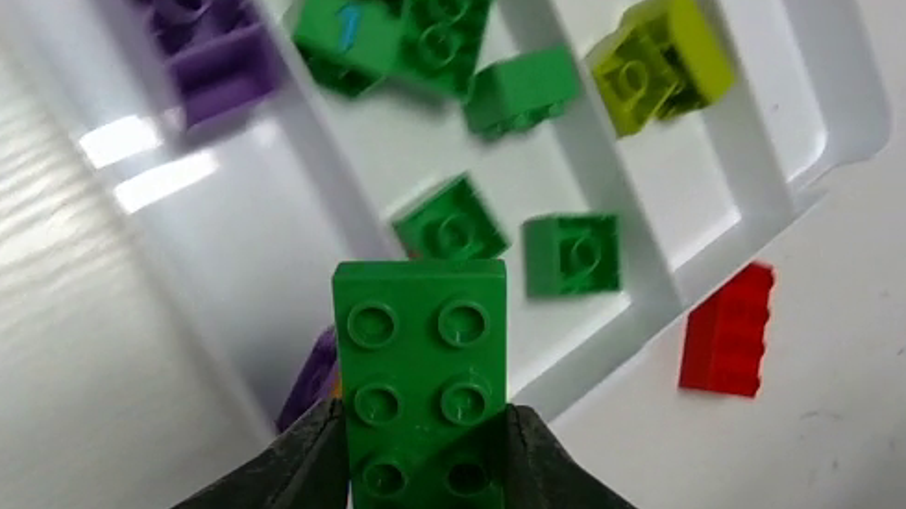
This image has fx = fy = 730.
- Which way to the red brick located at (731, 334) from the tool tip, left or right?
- Right
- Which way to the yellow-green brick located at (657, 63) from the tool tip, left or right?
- Right
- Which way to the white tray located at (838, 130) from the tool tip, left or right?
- Right
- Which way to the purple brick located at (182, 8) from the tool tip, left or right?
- Left
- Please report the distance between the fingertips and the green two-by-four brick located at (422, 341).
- 0.8 inches
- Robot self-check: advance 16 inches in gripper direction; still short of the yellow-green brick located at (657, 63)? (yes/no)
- No
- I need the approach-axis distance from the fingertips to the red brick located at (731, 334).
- 5.1 inches
